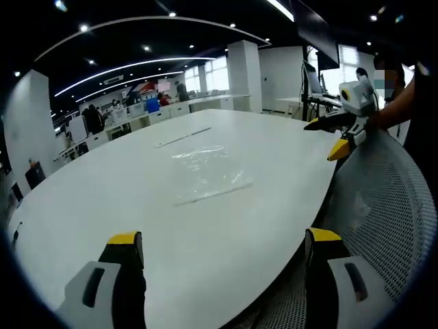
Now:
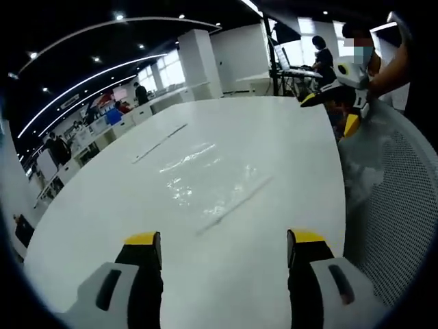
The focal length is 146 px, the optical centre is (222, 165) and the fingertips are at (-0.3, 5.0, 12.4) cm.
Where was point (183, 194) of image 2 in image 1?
[182, 178]
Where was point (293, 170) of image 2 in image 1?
[278, 180]
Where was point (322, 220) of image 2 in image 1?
[283, 224]
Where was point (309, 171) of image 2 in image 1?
[292, 184]
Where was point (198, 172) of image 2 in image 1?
[201, 165]
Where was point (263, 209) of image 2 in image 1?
[235, 203]
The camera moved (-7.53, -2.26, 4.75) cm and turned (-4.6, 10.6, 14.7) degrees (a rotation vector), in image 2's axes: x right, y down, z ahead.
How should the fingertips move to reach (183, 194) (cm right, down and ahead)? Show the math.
Match in image 1: (182, 178)
Lens distortion: small
With the camera's turn undone = (182, 178) rotated by (4.6, -10.6, -14.7) degrees = (155, 181)
Disparity in x = 155 − 183 = -28 px
Pixels from centre = 155 − 222 = -67 px
Depth = (focal length × move right − pixels from centre × move ahead) ÷ disparity = (146 × (-7.53) − (-67) × 4.75) ÷ (-28) = (-1099.38 − (-318.25)) ÷ (-28) = -781.13 ÷ (-28) = 27.9 cm
Right of the camera ≈ -7.7 cm
Down from the camera ≈ 5.7 cm
Offset = (right, down, depth) − fingertips = (-7.7, 5.7, 27.9) − (-0.3, 5.0, 12.4) = (-7.4, 0.7, 15.5) cm
Between the fingers? no
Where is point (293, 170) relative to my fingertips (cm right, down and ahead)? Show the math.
Match in image 1: (278, 180)
Lens distortion: too large to triangulate
Depth by eye ≈ 26.5 cm
Right of the camera ≈ 14.1 cm
Down from the camera ≈ 0.9 cm
Offset = (right, down, depth) − fingertips = (14.1, 0.9, 26.5) − (-0.3, 5.0, 12.4) = (14.4, -4.1, 14.1) cm
Between the fingers? no
